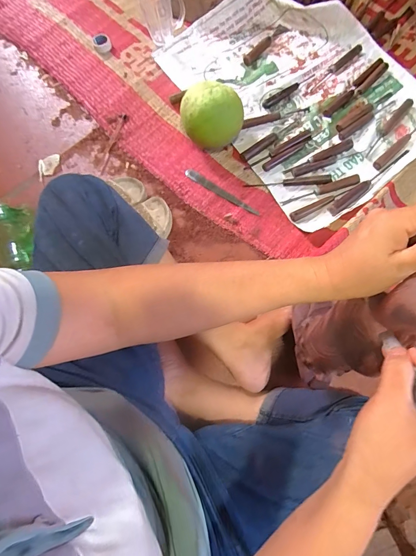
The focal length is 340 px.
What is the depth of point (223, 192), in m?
0.757
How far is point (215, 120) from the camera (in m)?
0.695
